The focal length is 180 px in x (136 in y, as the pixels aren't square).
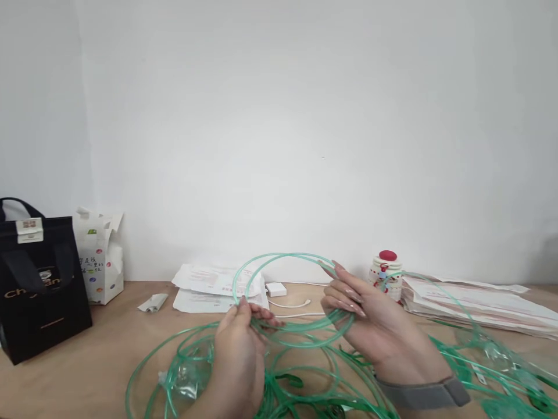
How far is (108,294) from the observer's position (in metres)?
0.41

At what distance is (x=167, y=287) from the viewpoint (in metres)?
0.53

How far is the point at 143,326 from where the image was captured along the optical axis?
0.36 metres

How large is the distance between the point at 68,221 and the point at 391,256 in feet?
2.58

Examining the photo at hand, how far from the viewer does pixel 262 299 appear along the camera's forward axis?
49.9cm

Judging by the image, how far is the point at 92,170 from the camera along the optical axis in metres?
0.48

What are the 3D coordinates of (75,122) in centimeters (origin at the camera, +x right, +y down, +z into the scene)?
(-59.4, -33.8, 43.6)

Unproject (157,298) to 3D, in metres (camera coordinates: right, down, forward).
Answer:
(-0.332, 0.322, 0.445)

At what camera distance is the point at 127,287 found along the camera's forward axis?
490mm

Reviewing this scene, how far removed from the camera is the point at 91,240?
0.40m

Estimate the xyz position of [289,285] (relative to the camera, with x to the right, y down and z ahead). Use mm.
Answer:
(26, 311, 586)

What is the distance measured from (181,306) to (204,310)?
59 mm

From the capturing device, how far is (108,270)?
40.8 cm

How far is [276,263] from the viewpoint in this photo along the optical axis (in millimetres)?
684
